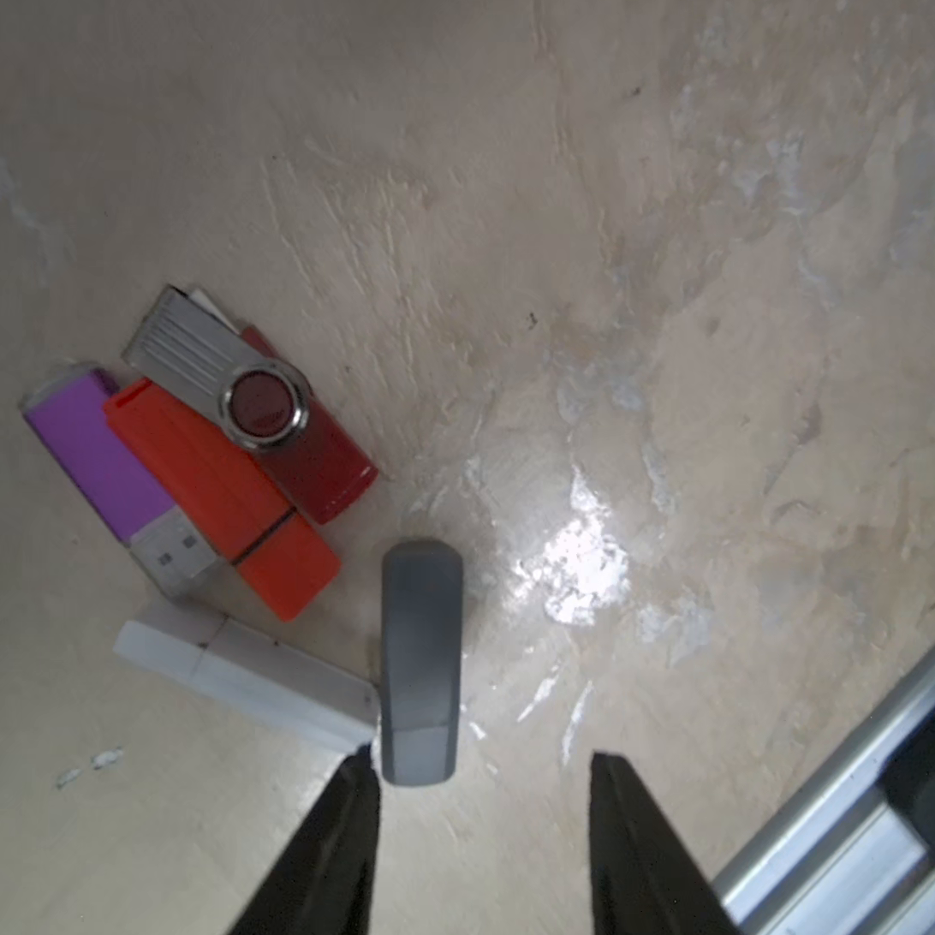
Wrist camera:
[request] For a 0.03 m opening, is the red drive at pixel (216, 364) narrow enough?
[reply] yes
